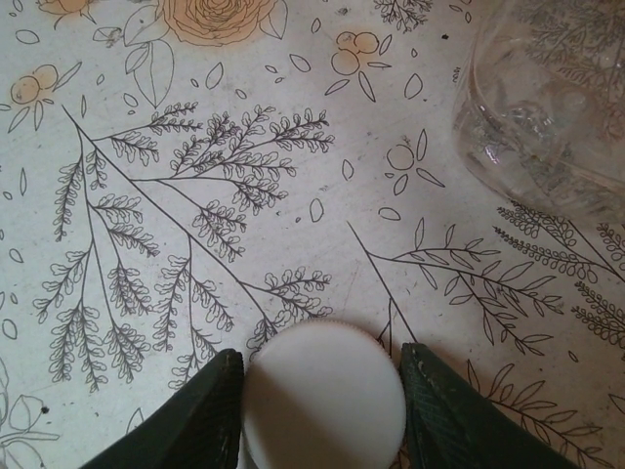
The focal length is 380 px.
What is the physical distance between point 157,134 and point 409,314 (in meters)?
0.09

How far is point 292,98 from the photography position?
4.64 inches

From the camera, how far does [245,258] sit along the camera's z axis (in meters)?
0.11

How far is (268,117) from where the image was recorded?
11.7 centimetres

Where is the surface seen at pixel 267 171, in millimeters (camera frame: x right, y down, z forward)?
(-14, -20, 113)

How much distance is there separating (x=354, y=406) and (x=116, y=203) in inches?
3.50

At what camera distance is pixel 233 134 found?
11.6 cm

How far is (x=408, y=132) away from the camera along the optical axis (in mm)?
113

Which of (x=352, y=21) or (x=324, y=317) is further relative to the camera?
(x=352, y=21)

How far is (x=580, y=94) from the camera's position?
112 millimetres

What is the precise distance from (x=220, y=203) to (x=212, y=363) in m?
0.05

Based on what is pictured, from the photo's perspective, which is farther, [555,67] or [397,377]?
[555,67]

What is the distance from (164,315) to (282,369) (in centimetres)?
3.8

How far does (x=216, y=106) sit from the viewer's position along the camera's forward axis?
0.391ft

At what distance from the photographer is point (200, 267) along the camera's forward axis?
10.8 centimetres

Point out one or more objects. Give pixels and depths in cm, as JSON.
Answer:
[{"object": "white cap", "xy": [322, 401], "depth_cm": 8.9}]

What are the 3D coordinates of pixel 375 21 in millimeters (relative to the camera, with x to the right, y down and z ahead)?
(20, -70, 123)
